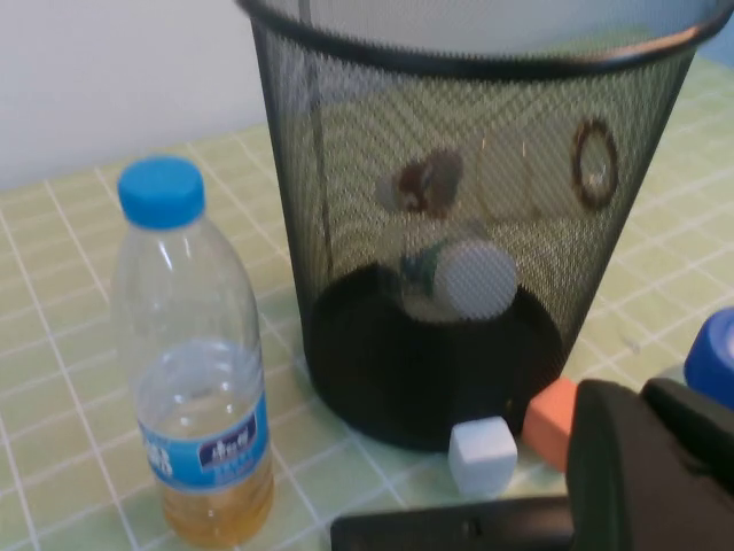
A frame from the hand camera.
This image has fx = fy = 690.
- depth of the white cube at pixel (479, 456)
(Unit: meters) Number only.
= 0.388
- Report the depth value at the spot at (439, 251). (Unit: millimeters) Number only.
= 319
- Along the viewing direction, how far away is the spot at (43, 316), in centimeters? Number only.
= 54.1
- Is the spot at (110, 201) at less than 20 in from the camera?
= No.
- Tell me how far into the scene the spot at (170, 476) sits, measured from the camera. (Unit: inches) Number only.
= 13.7
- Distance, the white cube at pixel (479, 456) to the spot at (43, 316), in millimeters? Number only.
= 356
